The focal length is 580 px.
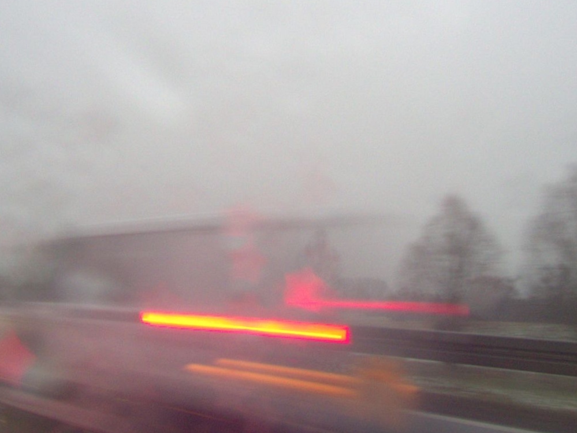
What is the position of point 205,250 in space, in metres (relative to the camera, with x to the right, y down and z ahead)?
(-0.51, 0.20, 3.54)

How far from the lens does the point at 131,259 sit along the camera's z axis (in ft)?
12.8

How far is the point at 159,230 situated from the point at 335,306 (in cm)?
154

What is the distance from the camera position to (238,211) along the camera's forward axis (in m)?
3.43

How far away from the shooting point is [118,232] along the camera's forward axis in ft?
13.7

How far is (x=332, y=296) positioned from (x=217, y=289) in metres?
0.82

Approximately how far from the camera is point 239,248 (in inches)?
130

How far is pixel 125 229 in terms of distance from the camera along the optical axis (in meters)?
4.11

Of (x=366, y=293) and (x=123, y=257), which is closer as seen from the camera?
(x=366, y=293)

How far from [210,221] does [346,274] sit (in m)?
1.09

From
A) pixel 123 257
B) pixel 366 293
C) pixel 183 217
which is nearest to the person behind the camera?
pixel 366 293

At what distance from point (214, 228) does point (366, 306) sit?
48.0 inches

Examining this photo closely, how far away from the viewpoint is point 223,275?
3270 millimetres

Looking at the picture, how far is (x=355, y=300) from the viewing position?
2.77m

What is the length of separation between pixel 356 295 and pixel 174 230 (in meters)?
1.48

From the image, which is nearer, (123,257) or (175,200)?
(175,200)

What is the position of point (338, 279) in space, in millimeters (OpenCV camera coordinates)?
(247, 303, 2831)

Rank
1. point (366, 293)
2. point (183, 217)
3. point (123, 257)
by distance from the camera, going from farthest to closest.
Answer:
point (123, 257), point (183, 217), point (366, 293)

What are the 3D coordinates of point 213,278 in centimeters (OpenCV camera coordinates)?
(-44, 36, 343)

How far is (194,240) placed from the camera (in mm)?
3646

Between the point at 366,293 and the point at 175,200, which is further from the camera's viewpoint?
the point at 175,200

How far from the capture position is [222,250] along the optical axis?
11.2 ft

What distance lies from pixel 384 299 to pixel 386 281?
0.09 m
